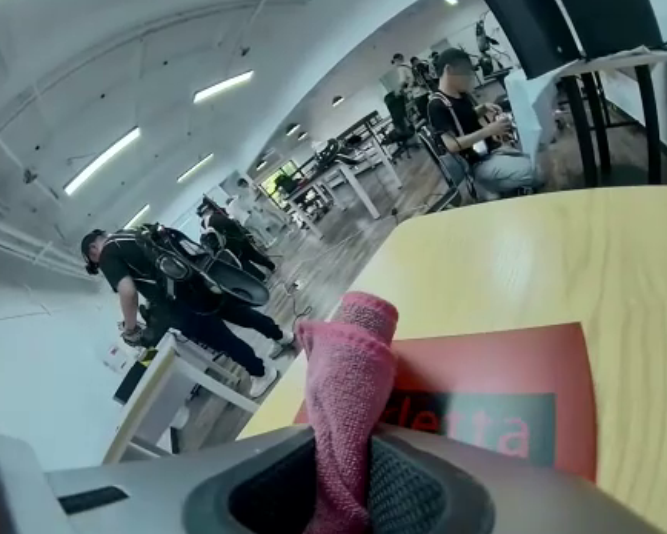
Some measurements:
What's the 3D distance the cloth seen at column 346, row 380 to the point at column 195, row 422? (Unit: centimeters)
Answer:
257 centimeters.
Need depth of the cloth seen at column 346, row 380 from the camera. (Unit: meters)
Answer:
0.07 meters.
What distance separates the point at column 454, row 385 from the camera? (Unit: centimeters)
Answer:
9 centimeters.
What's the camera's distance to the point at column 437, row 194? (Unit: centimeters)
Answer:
202 centimeters.
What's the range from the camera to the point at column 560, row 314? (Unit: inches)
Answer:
4 inches.
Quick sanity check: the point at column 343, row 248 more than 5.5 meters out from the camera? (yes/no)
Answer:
No.
